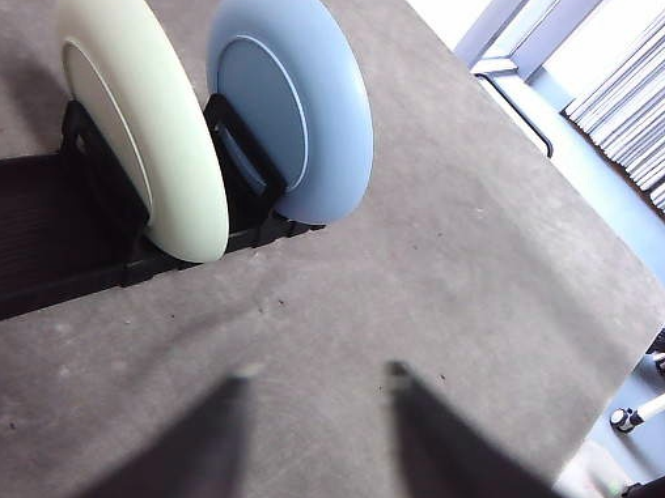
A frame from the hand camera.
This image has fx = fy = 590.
Q: Find the real distance, not the image one, between the spot at (7, 174) and the green plate at pixel (147, 109). In inches, please.
A: 7.2
Q: camera distance: the spot at (258, 382) less than the green plate at pixel (147, 109)?
A: No
Q: Camera-to-spot at (563, 318) range in inches?
A: 27.6
Q: Tell me how far into the scene the spot at (538, 254) sits, measured from the camera. In inches, please.
A: 29.9
Q: Tell me if the spot at (348, 489) is beyond 30 in from the camera.
A: No
